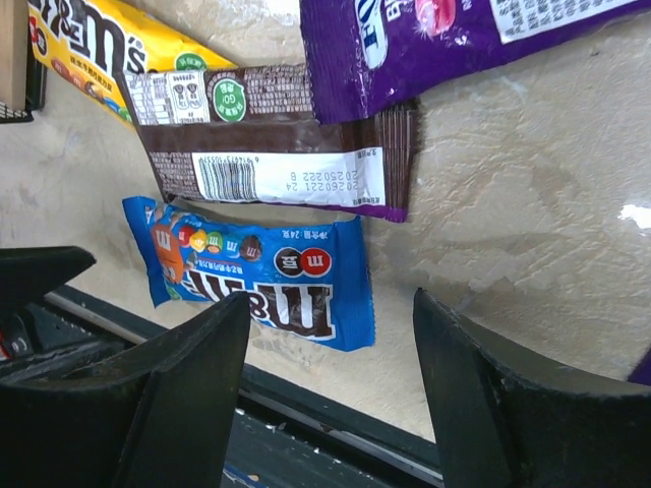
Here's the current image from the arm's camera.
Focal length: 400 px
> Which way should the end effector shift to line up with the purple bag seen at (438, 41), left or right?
Right
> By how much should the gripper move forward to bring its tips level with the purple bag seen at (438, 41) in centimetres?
3.1 centimetres
